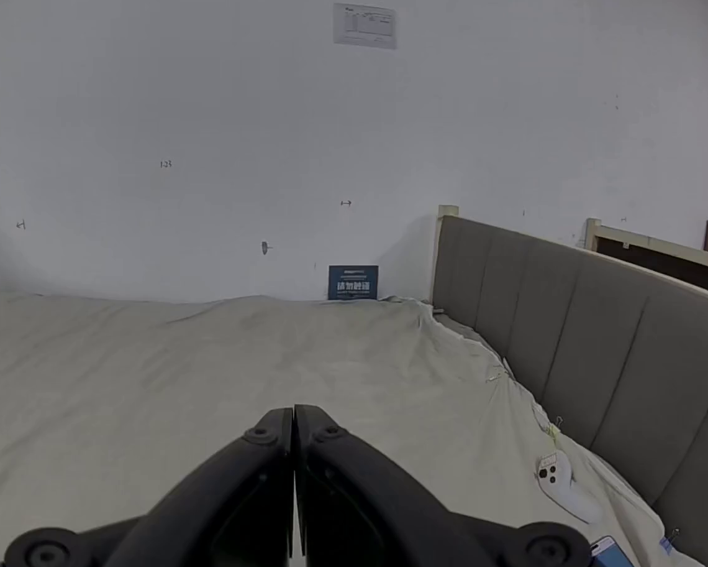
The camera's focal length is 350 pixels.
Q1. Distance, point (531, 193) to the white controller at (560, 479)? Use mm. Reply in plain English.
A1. Looks like 1182mm.

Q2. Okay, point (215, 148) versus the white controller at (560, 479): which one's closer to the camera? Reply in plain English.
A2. The white controller at (560, 479) is in front.

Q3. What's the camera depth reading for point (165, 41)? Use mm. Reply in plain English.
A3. The depth is 872mm.

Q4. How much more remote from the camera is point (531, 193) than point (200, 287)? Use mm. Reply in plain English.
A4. It's 173mm farther away.

